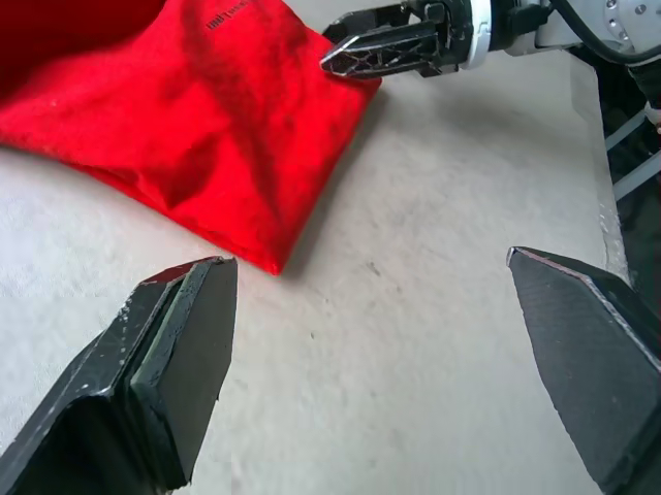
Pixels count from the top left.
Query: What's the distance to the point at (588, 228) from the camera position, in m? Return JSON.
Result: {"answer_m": 0.295}
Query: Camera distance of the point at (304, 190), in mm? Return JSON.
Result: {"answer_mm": 213}
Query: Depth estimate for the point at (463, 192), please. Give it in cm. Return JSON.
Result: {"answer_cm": 27.4}
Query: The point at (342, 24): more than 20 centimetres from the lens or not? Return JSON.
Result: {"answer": true}
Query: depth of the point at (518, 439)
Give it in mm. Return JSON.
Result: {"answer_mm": 183}
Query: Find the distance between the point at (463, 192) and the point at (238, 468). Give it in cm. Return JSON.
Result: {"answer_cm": 21.3}
